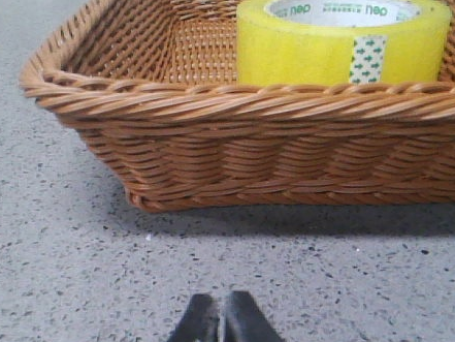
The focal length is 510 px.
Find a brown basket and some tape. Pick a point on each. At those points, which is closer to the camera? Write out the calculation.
Brown basket: pixel (367, 152), depth ≈ 19.6 cm
Tape: pixel (317, 35), depth ≈ 23.5 cm
Depths: 19.6 < 23.5
Closer to the camera: brown basket
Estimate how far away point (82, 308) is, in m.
0.19
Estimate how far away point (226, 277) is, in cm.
19.9
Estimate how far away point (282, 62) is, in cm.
24.7
